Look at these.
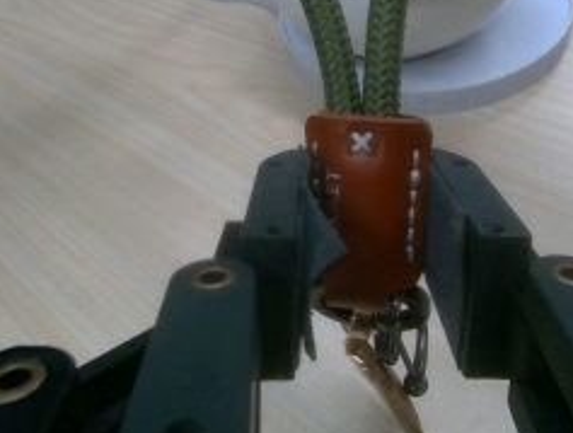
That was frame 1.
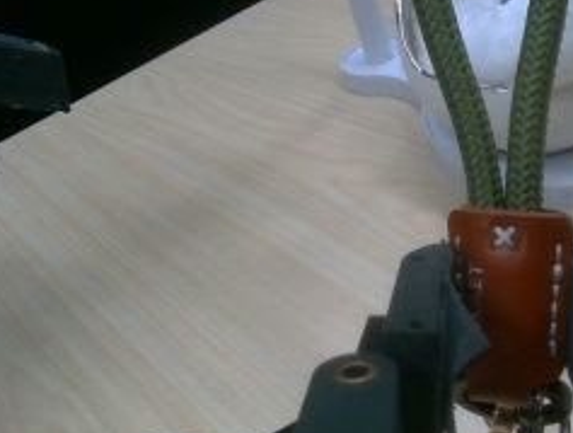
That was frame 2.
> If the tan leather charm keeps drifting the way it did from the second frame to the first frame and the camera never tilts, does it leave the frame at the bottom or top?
Top
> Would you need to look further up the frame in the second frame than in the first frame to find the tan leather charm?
No
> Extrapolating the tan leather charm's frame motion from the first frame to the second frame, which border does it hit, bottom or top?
Bottom
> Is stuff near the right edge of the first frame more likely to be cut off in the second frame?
Yes
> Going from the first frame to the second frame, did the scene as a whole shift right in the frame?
Yes
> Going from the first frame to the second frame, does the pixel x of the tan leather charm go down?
No
